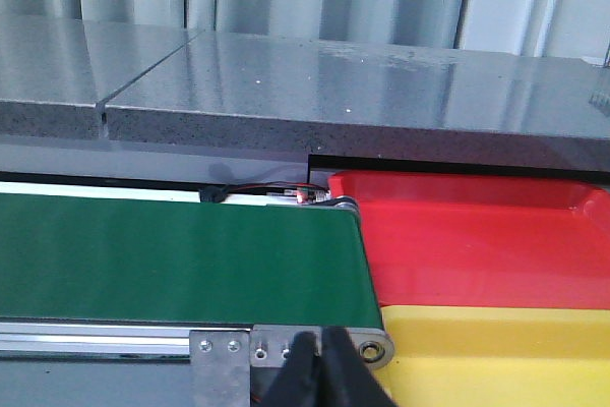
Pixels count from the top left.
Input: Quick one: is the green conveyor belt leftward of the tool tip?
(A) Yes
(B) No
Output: A
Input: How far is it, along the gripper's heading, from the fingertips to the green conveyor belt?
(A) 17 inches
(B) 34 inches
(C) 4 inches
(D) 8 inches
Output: D
